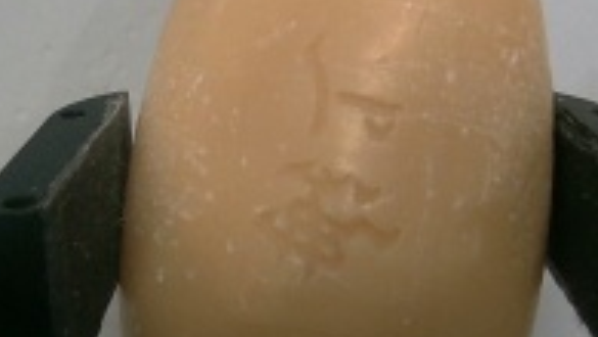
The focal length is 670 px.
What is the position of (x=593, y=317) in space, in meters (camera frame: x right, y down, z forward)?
(0.039, 0.020, 0.088)

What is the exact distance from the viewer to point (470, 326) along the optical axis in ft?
0.271

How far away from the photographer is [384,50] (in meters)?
0.083

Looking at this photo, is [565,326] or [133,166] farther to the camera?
[565,326]

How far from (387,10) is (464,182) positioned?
0.93 inches

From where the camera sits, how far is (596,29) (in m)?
0.128

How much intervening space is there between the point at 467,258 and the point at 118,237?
48mm

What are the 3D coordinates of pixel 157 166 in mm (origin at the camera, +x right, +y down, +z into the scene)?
(-19, 0, 89)

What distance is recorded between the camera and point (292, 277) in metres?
0.080

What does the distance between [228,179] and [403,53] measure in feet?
0.088

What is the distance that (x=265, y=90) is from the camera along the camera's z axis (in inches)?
3.30

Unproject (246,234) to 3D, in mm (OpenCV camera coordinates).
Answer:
(-6, 8, 81)

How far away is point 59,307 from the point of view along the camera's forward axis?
3.01 inches

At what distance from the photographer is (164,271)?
86 millimetres

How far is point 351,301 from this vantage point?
0.260 ft

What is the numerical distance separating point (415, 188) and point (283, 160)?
1.6 cm

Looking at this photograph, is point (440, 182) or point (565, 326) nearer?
point (440, 182)

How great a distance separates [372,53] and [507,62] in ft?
0.063

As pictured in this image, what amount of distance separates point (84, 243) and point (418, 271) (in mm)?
41

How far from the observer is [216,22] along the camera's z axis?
8.9 cm
